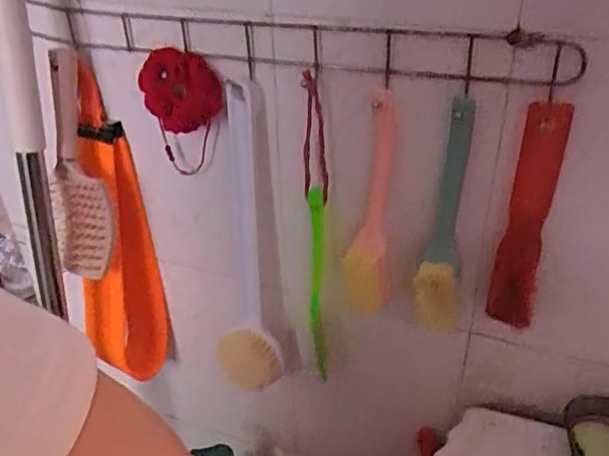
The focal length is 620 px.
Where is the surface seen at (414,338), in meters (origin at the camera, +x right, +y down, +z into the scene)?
(0.111, 0.112, 0.621)

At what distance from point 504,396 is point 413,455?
0.15m

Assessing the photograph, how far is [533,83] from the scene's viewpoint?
43.8cm

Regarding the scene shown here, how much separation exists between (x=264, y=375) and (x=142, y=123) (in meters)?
0.30

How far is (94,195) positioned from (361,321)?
30.2cm

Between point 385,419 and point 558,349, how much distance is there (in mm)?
222

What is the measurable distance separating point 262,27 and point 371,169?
0.500 feet

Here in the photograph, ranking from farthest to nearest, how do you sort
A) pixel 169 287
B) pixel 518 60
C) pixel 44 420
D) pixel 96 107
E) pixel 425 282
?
pixel 169 287 > pixel 96 107 > pixel 425 282 > pixel 518 60 > pixel 44 420

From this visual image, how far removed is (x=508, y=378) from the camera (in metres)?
0.61

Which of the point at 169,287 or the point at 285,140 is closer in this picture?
the point at 285,140

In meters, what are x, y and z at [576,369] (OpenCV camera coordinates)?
(0.255, 0.132, 0.573)

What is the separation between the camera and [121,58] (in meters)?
0.58

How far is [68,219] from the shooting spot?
649 mm

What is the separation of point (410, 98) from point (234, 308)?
338 mm

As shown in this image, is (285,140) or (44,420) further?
(285,140)

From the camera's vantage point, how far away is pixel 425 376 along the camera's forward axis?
64.9cm

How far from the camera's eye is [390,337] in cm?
63.5

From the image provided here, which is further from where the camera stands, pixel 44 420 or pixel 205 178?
pixel 205 178

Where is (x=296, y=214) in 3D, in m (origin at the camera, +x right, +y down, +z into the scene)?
(-0.008, -0.013, 0.602)

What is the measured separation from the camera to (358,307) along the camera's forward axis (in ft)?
2.07

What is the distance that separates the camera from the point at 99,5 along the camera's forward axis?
56.3 centimetres

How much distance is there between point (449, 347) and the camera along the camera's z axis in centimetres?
61.2

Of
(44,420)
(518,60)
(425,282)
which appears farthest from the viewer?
(425,282)
